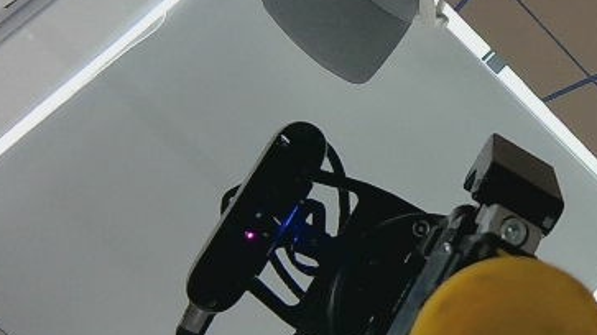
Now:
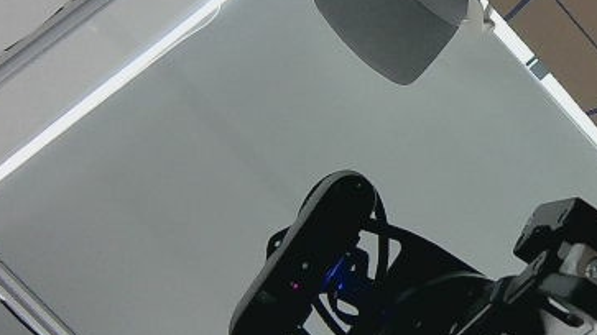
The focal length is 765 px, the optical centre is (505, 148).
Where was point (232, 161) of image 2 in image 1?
[187, 170]
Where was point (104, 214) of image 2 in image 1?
[55, 231]
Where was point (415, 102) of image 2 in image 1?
[372, 102]
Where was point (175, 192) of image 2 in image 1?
[128, 205]
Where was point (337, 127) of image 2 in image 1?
hidden
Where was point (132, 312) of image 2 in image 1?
[90, 331]
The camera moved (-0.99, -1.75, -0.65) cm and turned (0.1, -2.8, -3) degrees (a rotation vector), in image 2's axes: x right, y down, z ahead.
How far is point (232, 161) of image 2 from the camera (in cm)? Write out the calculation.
Same point in image 1: (187, 170)
Lens distortion: small
With the camera's turn undone = (187, 170) rotated by (-0.1, 2.8, 3) degrees = (229, 156)
Parallax in y = 156 - 161 = -5 px, too small to triangulate
Depth ≈ 239.6 cm
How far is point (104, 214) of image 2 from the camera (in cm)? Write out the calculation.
Same point in image 1: (55, 231)
Lens distortion: small
With the camera's turn undone = (55, 231) rotated by (-0.1, 2.8, 3) degrees = (100, 208)
Parallax in y = 208 - 214 = -6 px, too small to triangulate
Depth ≈ 229.3 cm
